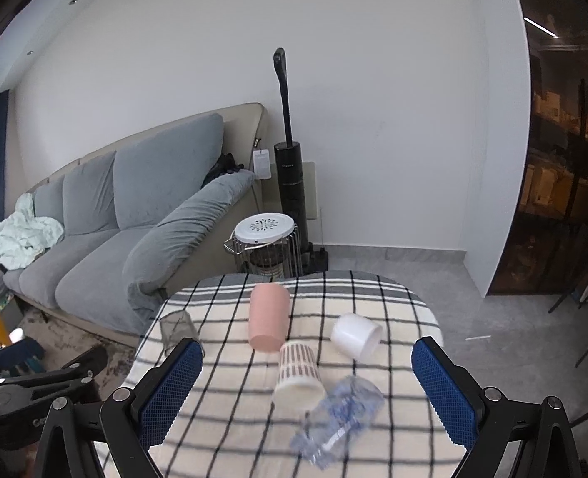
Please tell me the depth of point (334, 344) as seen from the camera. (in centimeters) Roughly 37.8 centimeters.
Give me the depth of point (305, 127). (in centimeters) Roughly 118.5 centimeters.
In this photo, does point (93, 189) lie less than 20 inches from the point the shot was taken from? Nope.
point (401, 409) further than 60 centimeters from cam Nope.
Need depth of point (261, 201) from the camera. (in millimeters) Roughly 1260 millimeters.
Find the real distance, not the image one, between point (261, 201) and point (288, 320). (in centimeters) Roughly 91.0 centimeters.
